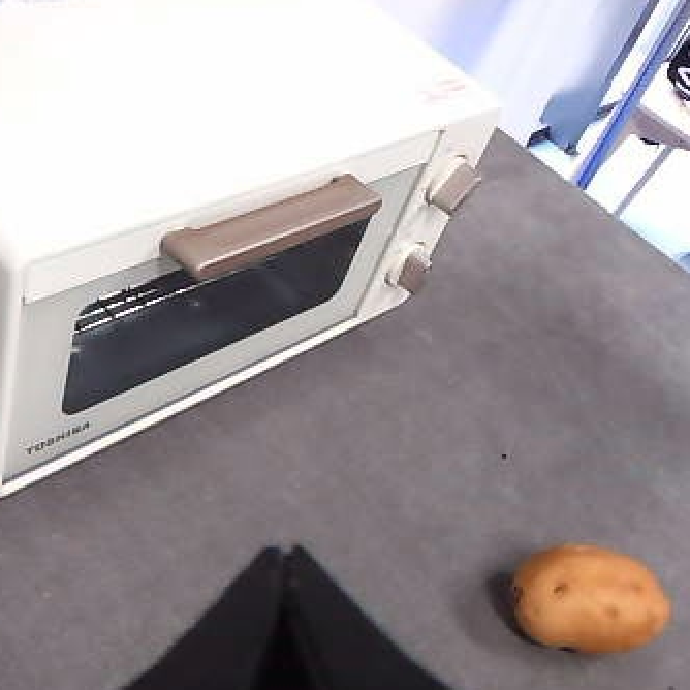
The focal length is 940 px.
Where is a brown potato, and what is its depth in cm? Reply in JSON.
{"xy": [589, 600], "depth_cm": 54.8}
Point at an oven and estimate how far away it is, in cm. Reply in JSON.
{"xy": [120, 77], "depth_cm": 49.3}
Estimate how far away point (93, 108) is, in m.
0.468
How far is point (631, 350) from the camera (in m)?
0.808
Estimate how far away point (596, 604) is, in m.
0.547
